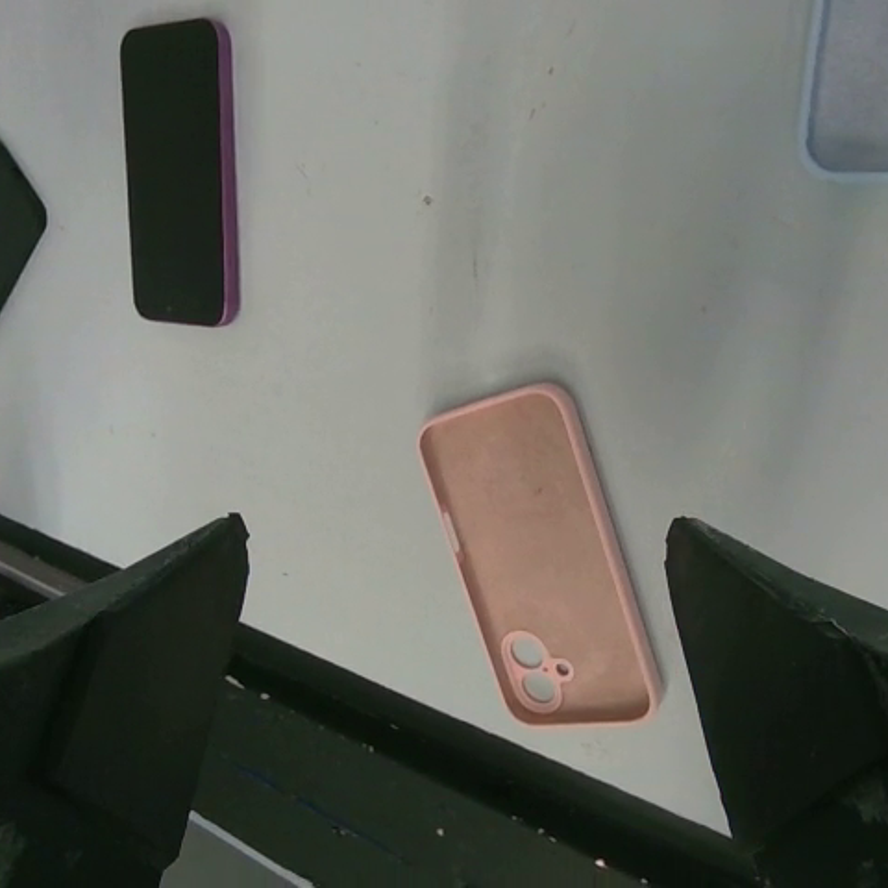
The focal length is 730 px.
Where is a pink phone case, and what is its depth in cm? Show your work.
Position in the image: (509, 467)
Opposite edges: (488, 400), (591, 723)
Size in the image = sqrt((591 - 488)**2 + (723 - 400)**2) = 339 px
True size ~ 15.2 cm
Distance from the camera = focal length * true size / size in the image = 730 * 15.2 / 339 = 32.7 cm
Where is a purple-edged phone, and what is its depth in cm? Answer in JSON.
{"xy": [176, 65], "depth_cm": 35.4}
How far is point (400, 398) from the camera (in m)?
0.338
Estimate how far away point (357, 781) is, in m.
0.406
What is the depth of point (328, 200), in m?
0.334
